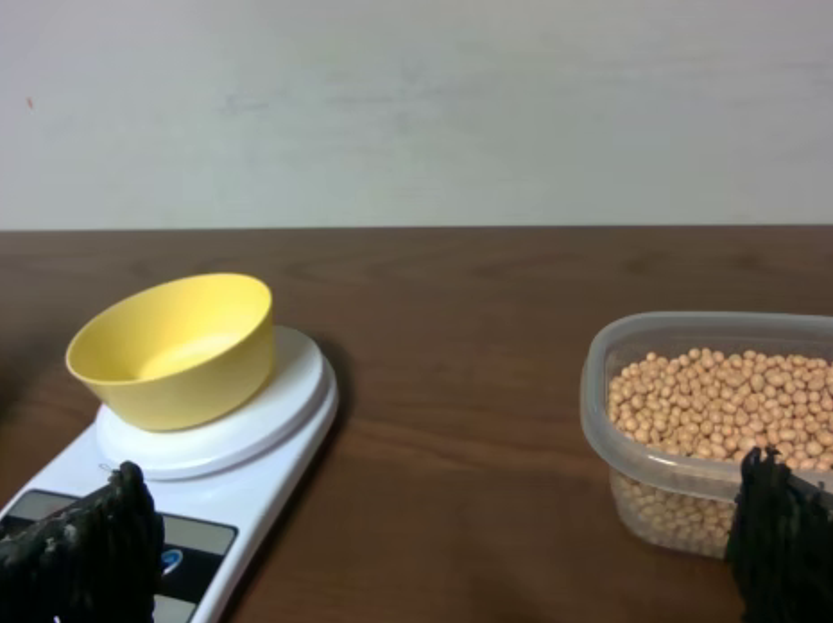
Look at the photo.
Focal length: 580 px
Distance from the end of the fingers to the white scale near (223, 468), please.
Answer: 244 mm.
Distance from the end of the fingers to the pale yellow bowl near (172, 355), please.
Answer: Something like 334 mm.
